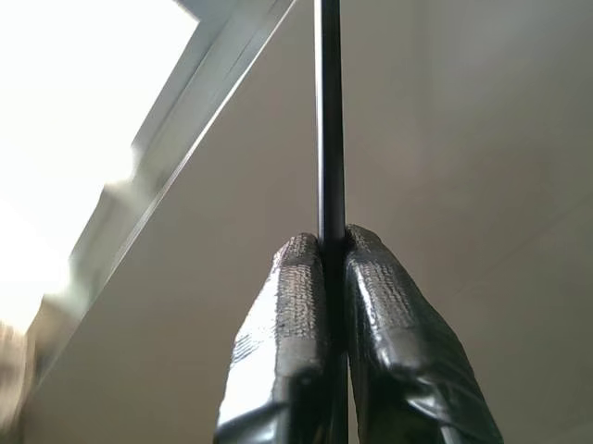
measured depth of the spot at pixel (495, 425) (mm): 60
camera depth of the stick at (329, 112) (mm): 96
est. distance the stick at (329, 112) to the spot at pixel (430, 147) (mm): 182
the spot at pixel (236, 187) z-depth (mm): 284
